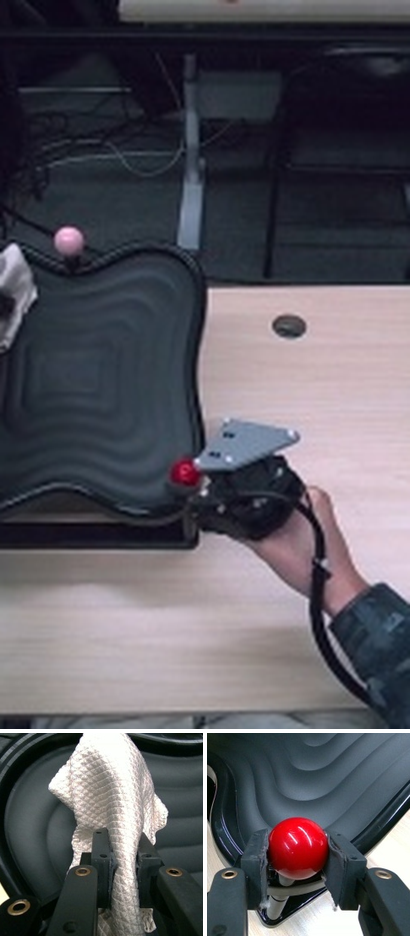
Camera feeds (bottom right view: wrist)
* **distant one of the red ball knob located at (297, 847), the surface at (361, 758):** surface at (361, 758)
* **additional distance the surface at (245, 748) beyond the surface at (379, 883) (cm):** 10.7
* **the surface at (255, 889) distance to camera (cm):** 7.3
